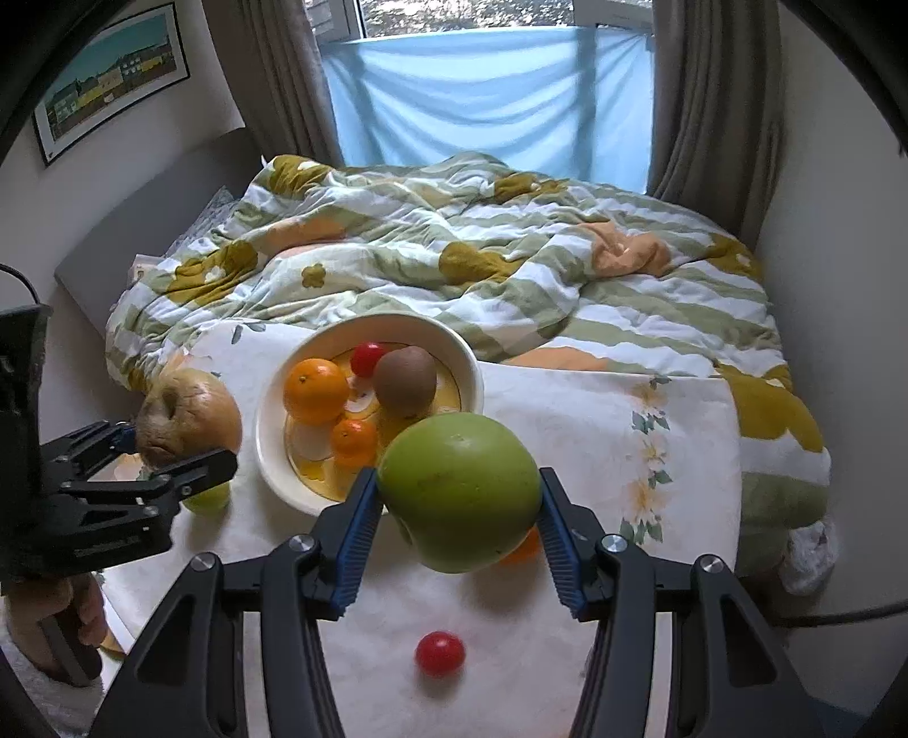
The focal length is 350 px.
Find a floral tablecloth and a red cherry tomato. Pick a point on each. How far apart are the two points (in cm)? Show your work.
Floral tablecloth: at (596, 431), depth ≈ 26.8 cm
Red cherry tomato: at (366, 357), depth ≈ 30.6 cm
Difference in the image plane ≈ 20.5 cm
Depth difference = 30.6 − 26.8 = 3.8 cm
Straight-line distance = √(difference in the image plane² + depth difference²) = √(20.5² + 3.8²) = 20.8 cm
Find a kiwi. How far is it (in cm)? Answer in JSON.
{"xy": [404, 378], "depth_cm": 26.6}
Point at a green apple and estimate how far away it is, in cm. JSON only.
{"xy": [459, 491], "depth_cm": 8.8}
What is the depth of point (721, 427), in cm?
23.8
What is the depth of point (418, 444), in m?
0.10
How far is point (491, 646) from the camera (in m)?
0.18
